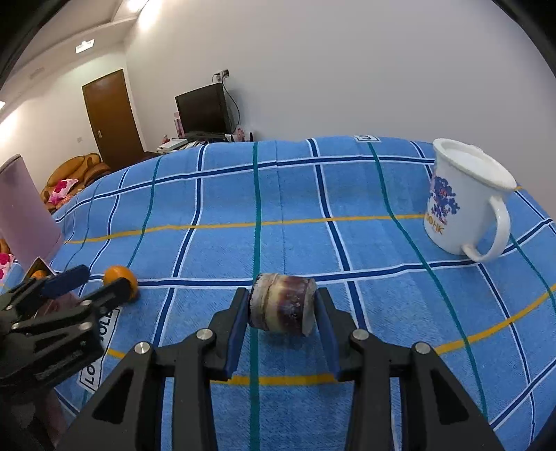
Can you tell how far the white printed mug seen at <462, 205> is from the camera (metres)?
about 0.134 m
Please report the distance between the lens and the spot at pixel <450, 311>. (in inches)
about 4.7 in
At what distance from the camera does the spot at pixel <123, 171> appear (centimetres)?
about 28.6 cm
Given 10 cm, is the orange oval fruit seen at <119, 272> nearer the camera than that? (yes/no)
no
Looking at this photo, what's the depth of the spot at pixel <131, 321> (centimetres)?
about 14.7 cm
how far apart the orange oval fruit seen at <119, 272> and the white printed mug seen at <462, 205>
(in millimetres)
about 316 mm
